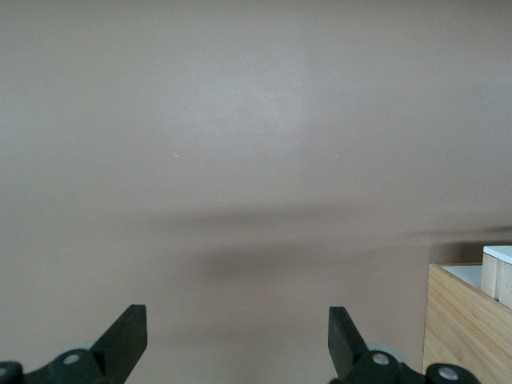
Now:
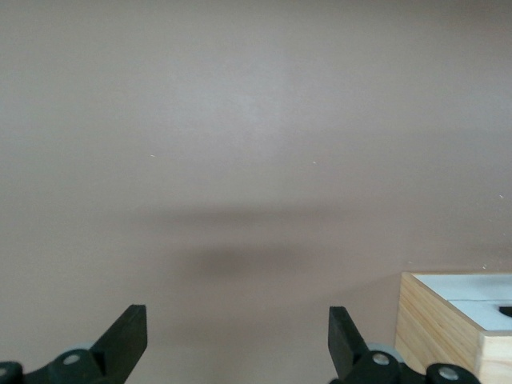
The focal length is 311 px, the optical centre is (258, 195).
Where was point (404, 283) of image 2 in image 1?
[432, 275]
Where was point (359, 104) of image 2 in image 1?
[381, 95]
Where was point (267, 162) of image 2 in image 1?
[290, 157]
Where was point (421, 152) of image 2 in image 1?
[445, 141]
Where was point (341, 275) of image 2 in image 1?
[367, 269]
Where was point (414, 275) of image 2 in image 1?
[443, 267]
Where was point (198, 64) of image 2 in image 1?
[218, 62]
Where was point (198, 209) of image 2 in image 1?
[222, 206]
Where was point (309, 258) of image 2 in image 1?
[334, 253]
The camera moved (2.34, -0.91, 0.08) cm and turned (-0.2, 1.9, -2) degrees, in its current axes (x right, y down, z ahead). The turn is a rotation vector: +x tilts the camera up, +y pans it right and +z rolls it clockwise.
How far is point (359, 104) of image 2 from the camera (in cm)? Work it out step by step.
Match in image 1: (381, 95)
Lens distortion: small
Corrected for the turn = (381, 95) rotated by (0.2, -1.9, 2) degrees = (373, 99)
Parallax in x = 373 − 359 = 14 px
Pixels from centre = 373 − 258 = 115 px
Depth = (focal length × move right − pixels from centre × move ahead) / parallax = (311 × 2.34 − 115 × 0.08) / 14 = (727.74 − 9.2) / 14 = 718.54 / 14 = 51.3 cm
